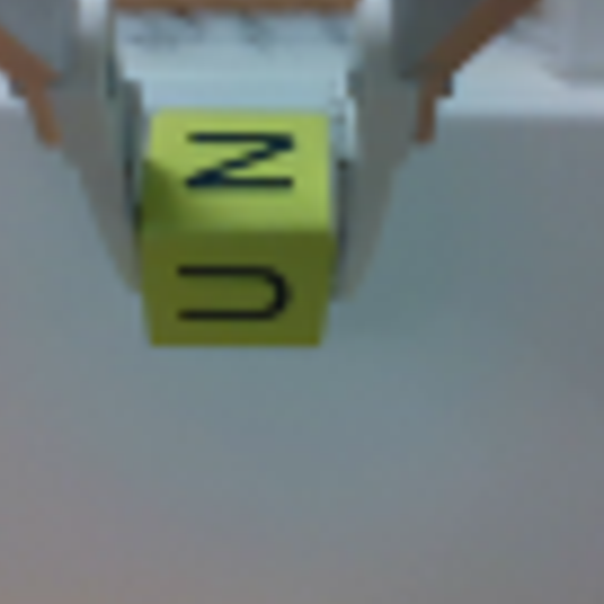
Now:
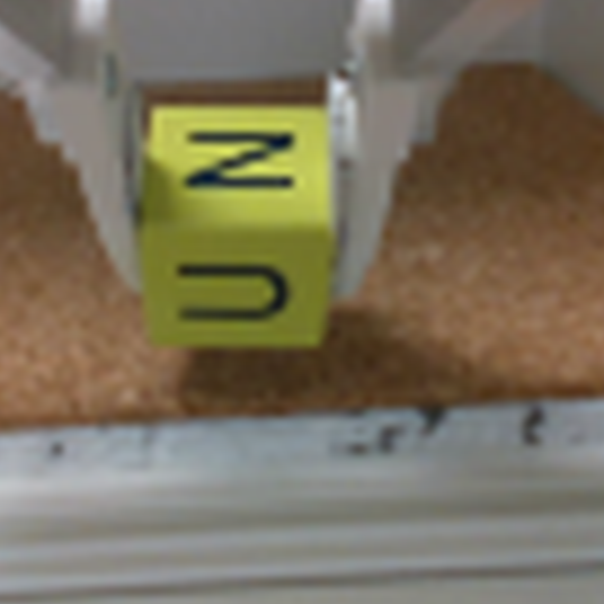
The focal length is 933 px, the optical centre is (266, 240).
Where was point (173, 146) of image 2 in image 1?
moved
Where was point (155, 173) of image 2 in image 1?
moved
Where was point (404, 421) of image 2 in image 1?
[172, 24]
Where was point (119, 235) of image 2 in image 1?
moved
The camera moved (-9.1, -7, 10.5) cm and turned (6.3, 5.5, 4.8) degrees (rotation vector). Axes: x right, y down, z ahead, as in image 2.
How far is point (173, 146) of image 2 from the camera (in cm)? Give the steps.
In image 1: it moved, so can't triangulate
Depth by eye ≈ 19.0 cm
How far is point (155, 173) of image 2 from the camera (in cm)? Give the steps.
In image 1: it moved, so can't triangulate
Depth by eye ≈ 18.5 cm
